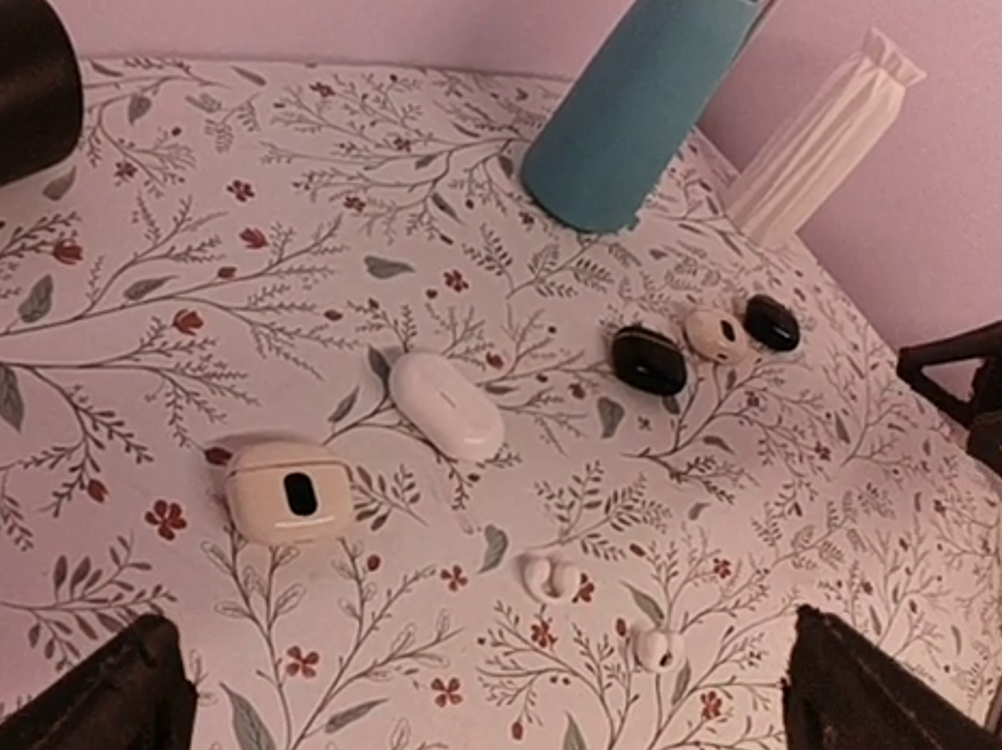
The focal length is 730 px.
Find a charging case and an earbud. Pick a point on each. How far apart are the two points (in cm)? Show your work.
Charging case: pixel (452, 411), depth ≈ 35.1 cm
Earbud: pixel (551, 581), depth ≈ 33.2 cm
Difference in the image plane ≈ 9.4 cm
Depth difference = 35.1 - 33.2 = 1.9 cm
Total distance = sqrt(difference in the image plane^2 + depth difference^2) = sqrt(9.4^2 + 1.9^2) = 9.6 cm
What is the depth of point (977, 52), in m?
0.63
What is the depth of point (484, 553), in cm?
33.1
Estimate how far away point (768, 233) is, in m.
0.69
